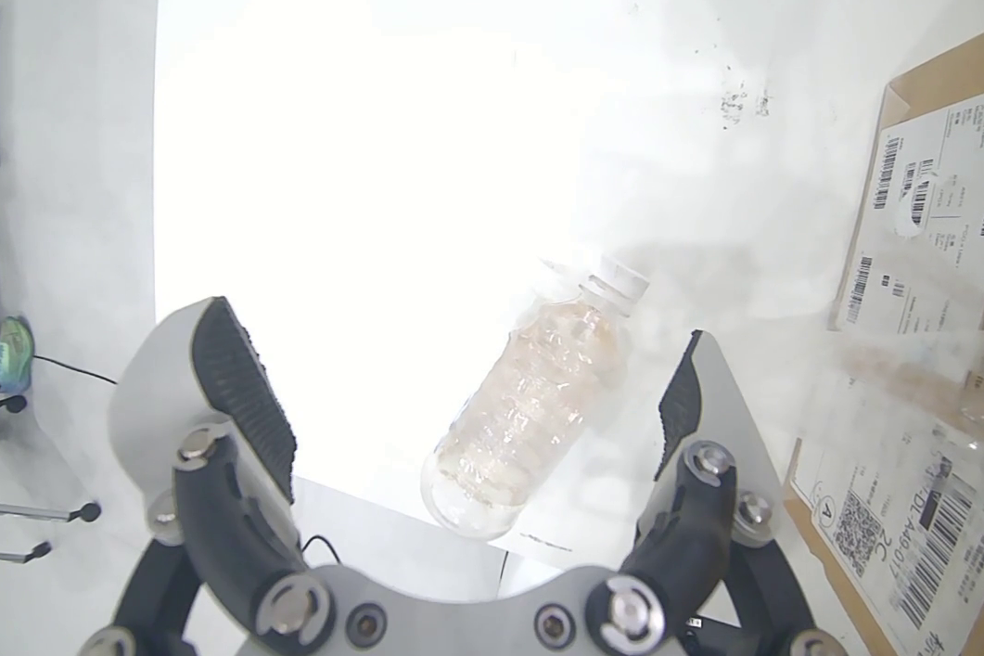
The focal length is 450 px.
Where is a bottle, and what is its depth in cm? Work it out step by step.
Pixel: (561, 361)
Endpoints: (494, 365), (581, 430)
Span in pixels = sqrt((581 - 494)^2 + (430 - 365)^2) = 109 px
Actual span ≈ 6.9 cm
Distance from the camera = focal length * actual span / span in pixels = 450 * 6.9 / 109 = 28.5 cm
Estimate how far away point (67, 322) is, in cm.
131.4
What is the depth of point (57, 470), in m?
1.445
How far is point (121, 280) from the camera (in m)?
1.222
